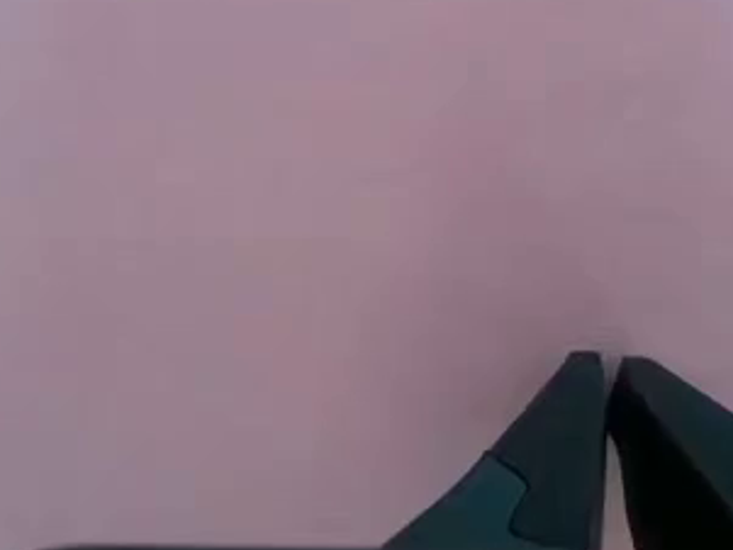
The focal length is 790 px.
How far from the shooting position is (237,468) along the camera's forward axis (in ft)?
0.39

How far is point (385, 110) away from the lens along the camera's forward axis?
10.7 cm

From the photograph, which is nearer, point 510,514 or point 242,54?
point 510,514

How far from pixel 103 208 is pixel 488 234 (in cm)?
5.3

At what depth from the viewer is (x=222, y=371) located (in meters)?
0.12

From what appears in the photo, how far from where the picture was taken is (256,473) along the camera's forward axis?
11.9 centimetres

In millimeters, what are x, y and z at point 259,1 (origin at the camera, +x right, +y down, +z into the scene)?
(-14, -36, 107)

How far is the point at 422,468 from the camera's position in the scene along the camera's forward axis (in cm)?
11.5

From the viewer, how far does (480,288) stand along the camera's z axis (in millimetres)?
110

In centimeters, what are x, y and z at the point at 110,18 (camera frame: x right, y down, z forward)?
(-3.3, -3.4, 10.9)

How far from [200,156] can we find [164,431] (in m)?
0.04

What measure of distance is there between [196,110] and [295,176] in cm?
1.6

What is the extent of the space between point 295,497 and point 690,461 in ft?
0.22

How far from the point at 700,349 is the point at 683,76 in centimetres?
3.8

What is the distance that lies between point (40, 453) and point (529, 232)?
0.08 metres

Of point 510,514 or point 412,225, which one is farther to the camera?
point 412,225

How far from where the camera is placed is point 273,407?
118 mm

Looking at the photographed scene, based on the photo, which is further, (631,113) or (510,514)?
(631,113)

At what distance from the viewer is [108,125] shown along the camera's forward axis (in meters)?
0.11

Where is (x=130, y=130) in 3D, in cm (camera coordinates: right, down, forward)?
(-3.1, -2.0, 11.2)

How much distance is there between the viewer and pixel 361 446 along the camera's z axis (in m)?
0.12
